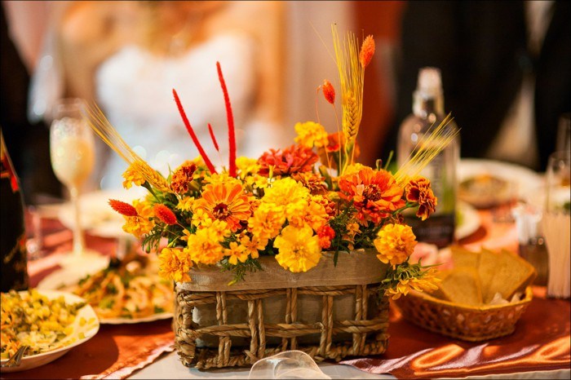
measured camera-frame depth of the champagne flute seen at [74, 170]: 1.50 meters
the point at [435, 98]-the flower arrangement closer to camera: The flower arrangement
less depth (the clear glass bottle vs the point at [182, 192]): The point at [182, 192]
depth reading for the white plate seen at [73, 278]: 1.40 meters
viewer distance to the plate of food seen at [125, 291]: 1.30 meters
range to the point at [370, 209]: 1.10 meters
